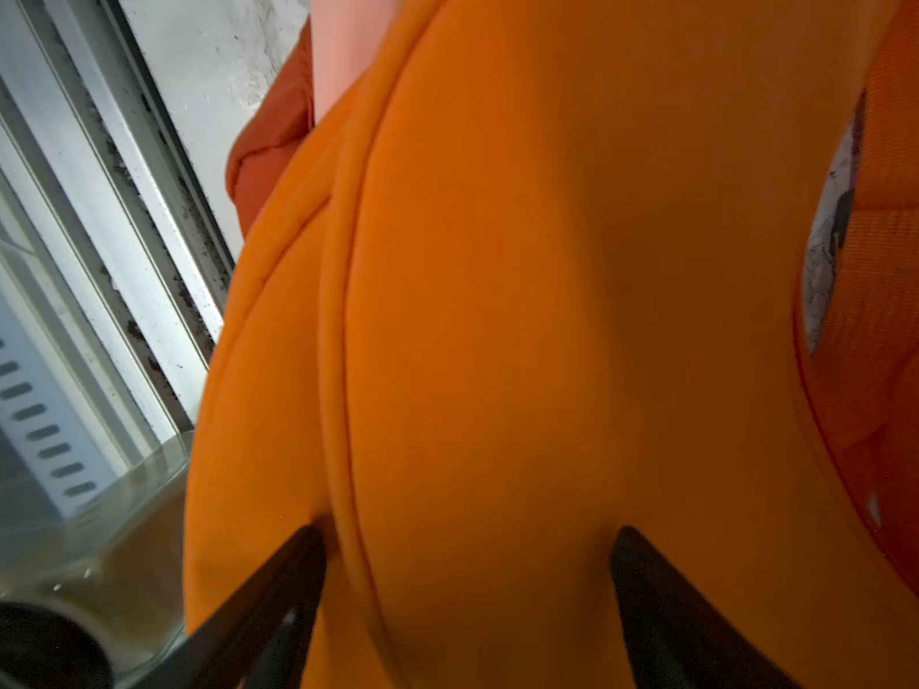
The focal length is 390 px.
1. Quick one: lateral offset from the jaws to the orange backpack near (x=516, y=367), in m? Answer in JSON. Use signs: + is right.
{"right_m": 0.008}
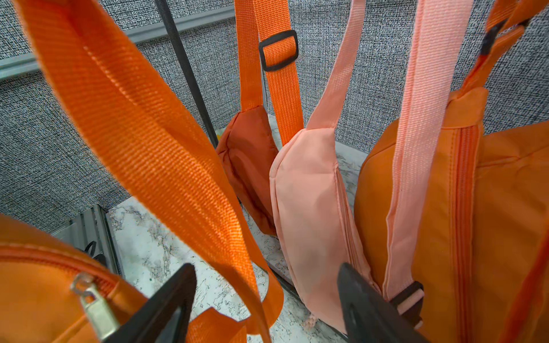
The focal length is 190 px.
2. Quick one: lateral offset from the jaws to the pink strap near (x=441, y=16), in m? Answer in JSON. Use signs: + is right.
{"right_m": 0.097}
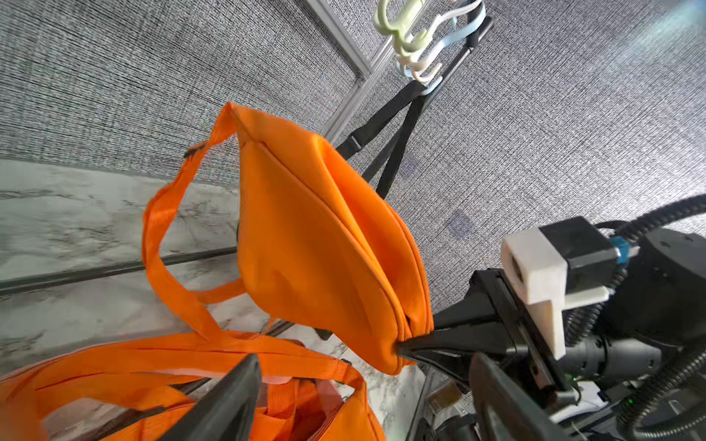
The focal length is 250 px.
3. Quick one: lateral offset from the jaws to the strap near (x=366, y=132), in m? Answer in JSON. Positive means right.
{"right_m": 0.009}
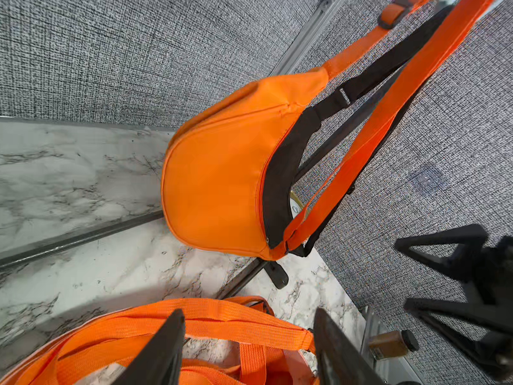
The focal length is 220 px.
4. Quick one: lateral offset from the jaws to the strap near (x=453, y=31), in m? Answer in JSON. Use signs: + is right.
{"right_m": 0.187}
